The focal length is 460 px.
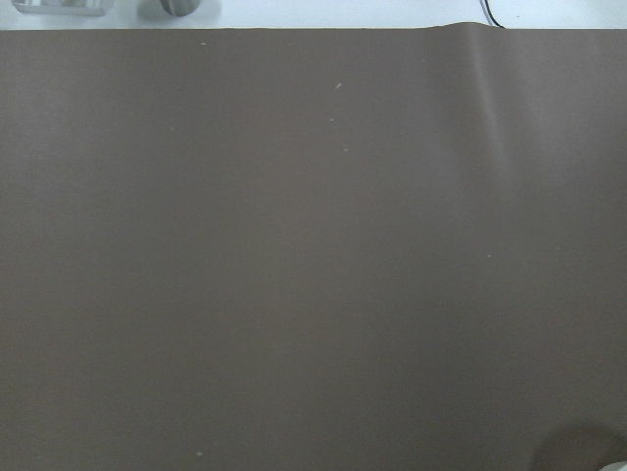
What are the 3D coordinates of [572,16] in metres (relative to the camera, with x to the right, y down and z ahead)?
(0.388, -0.333, 0.679)

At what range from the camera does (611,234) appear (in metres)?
0.466

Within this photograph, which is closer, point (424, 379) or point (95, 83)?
point (424, 379)

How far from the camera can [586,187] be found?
48.0 cm

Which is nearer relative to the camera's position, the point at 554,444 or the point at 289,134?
the point at 554,444

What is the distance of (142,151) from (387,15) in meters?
0.388

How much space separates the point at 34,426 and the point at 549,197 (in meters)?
0.546

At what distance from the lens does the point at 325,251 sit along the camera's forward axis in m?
0.457

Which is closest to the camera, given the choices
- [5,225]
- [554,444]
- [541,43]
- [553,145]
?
[554,444]

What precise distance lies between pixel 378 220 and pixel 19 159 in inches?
15.16

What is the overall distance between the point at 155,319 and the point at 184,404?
84 mm

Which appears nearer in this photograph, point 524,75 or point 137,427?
point 137,427

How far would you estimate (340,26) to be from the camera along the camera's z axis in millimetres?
622

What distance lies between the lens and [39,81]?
0.508m

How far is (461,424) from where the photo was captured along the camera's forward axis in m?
0.414

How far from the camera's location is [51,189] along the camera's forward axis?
1.552 feet

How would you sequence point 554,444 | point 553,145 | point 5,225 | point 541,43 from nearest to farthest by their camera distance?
point 554,444, point 5,225, point 553,145, point 541,43

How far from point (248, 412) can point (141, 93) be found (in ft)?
1.169

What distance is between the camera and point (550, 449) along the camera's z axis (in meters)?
0.409

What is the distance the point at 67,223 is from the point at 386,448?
38.0 cm

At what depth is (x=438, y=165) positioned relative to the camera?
48.5cm

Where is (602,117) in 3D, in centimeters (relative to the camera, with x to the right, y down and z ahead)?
(32.0, -13.4, 50.4)

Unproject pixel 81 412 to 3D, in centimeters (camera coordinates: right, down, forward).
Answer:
(-21.1, 15.8, 41.3)
